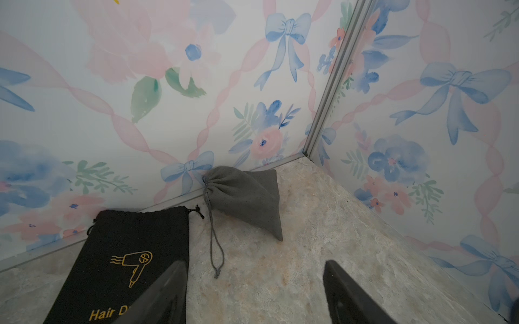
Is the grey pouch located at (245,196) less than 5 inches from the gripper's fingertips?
No.
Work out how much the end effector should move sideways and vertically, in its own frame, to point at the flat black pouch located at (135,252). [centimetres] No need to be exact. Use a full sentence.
The sideways and vertical offset from the gripper's axis to the flat black pouch located at (135,252) is 25 centimetres to the left and 23 centimetres down.
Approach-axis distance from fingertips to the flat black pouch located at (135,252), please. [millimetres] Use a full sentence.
Depth-wise, along the approach, the flat black pouch located at (135,252) lies in front of the fingers by 195 millimetres.
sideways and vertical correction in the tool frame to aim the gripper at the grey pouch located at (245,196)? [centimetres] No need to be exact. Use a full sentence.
To line the gripper up with the grey pouch located at (245,196) in its own frame, it should move 3 centimetres to the left and 17 centimetres down.
